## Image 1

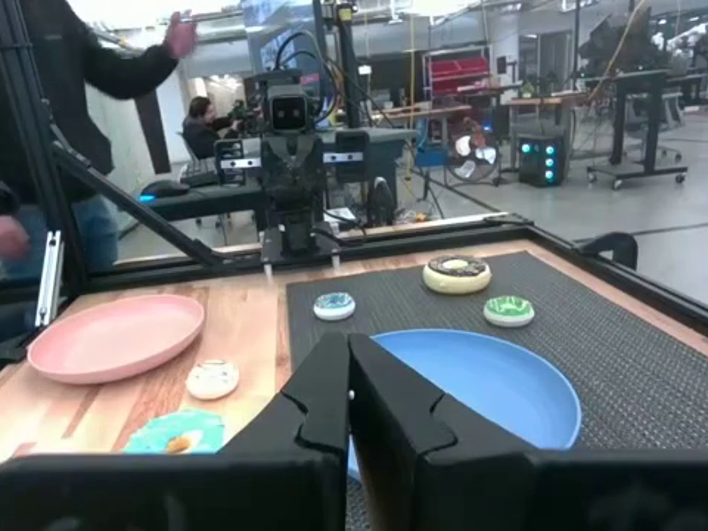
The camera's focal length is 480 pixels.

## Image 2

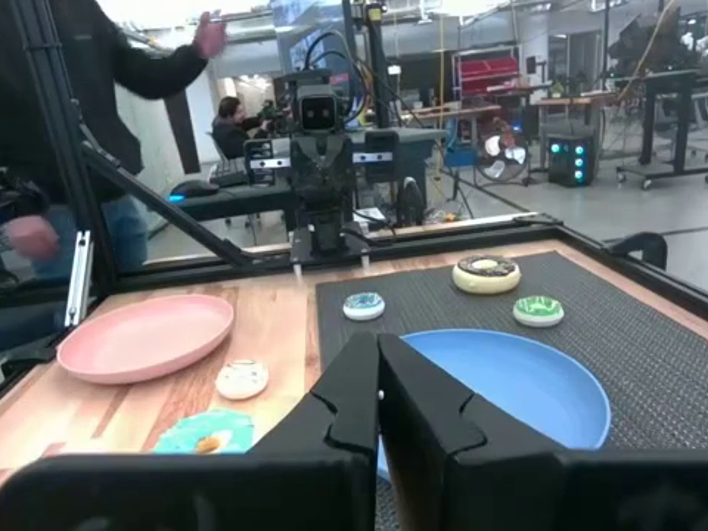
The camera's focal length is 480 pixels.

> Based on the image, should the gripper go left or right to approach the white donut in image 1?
left
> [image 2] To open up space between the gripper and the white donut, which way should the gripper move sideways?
right
